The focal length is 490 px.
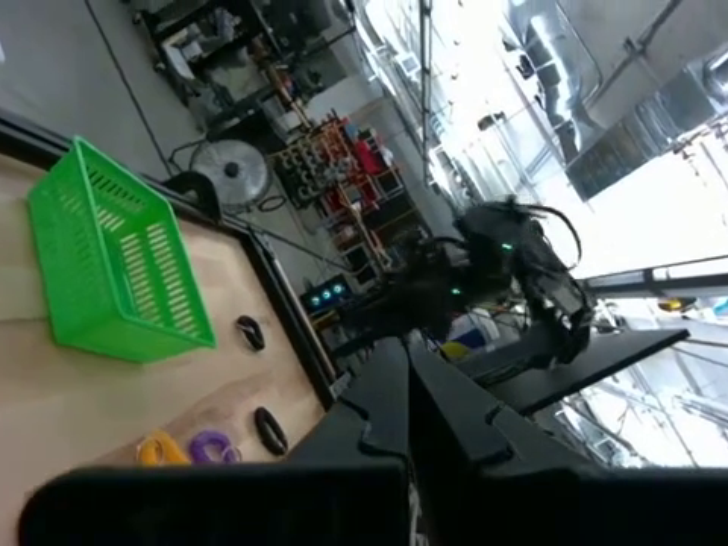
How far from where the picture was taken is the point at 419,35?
3.721 metres

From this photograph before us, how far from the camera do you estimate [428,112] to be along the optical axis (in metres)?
3.837

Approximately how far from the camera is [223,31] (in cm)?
326.5

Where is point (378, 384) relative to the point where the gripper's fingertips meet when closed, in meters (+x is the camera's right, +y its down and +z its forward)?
(-0.008, -0.002, -0.028)

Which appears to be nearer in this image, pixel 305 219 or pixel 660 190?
pixel 660 190

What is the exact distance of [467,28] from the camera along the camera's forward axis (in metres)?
3.639

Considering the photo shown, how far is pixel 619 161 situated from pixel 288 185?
2166mm

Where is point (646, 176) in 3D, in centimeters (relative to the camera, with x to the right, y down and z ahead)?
(170.7, -58.1, 294.6)

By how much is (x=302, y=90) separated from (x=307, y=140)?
15.25 inches

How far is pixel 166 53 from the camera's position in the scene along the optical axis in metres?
3.250

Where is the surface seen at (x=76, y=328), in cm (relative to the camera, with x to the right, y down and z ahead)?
(-18.3, 3.5, 31.0)

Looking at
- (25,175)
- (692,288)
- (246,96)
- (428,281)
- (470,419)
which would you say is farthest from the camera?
(246,96)

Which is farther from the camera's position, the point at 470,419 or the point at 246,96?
the point at 246,96

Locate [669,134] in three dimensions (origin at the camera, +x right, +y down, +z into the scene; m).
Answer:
(1.635, -0.743, 2.609)

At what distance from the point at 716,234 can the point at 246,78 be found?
3050 millimetres

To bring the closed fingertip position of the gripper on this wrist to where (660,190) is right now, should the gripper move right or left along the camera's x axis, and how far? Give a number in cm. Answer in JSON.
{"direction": "right", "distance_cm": 174.3}

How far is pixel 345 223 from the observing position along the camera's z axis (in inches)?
140.69

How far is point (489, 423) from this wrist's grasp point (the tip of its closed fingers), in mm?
42

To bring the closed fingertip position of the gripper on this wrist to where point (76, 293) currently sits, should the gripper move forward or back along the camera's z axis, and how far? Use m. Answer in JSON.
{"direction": "forward", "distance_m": 0.210}

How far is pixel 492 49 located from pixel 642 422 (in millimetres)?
2973

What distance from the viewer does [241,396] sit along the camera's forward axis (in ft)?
1.775

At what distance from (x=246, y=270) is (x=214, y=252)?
0.358 ft

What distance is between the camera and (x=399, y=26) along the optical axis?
3723 millimetres

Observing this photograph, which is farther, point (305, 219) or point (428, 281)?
point (305, 219)

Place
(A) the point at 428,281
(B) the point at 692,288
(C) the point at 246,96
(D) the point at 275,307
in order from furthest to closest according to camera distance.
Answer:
(C) the point at 246,96 → (B) the point at 692,288 → (D) the point at 275,307 → (A) the point at 428,281

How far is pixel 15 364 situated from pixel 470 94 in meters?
3.959

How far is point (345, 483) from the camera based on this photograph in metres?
0.035
